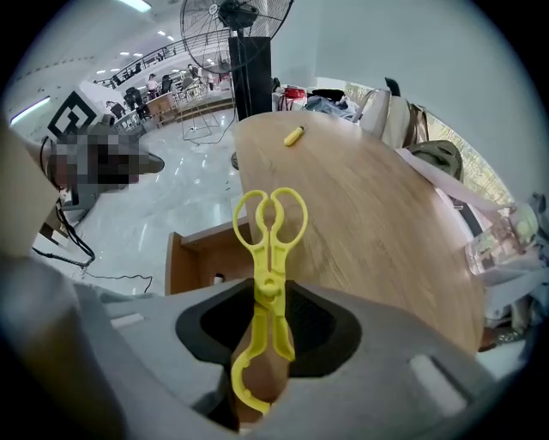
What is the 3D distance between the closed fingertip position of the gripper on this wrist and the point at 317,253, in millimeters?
76

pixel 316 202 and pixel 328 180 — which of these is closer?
pixel 316 202

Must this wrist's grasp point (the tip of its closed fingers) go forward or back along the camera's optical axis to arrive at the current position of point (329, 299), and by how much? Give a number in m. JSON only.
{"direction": "back", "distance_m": 0.036}

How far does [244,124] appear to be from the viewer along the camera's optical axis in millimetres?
405

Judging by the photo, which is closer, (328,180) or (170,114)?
(328,180)

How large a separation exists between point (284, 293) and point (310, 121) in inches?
21.36

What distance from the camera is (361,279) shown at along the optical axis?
124mm

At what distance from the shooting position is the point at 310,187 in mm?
207

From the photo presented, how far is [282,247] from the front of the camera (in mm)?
122

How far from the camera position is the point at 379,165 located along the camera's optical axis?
24.9 cm

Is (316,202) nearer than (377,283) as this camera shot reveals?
No

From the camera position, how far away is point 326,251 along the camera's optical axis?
14.7cm

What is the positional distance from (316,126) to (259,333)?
527mm

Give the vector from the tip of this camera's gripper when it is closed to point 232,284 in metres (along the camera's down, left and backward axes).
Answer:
(0.000, 0.024, 0.012)

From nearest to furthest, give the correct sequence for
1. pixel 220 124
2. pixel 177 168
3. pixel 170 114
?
1. pixel 177 168
2. pixel 220 124
3. pixel 170 114

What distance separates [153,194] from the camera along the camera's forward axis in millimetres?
878

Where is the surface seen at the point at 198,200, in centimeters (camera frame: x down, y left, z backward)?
(-11.6, 48.6, -80.4)

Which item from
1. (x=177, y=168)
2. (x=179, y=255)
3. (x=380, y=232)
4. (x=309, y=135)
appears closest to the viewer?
(x=380, y=232)

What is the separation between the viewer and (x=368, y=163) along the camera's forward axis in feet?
0.825

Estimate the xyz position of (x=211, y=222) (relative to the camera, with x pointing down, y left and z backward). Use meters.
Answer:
(0.025, 0.341, -0.707)

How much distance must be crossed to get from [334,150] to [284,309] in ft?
1.100

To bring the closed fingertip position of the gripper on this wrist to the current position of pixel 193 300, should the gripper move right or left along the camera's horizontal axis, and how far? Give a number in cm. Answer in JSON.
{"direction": "left", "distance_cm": 4.0}

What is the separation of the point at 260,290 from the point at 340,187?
20.2 centimetres

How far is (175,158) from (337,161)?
5.261 ft

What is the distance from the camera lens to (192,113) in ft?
6.775

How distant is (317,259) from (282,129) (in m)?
0.390

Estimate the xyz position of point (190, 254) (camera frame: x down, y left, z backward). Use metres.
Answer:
(0.078, 0.169, -0.243)
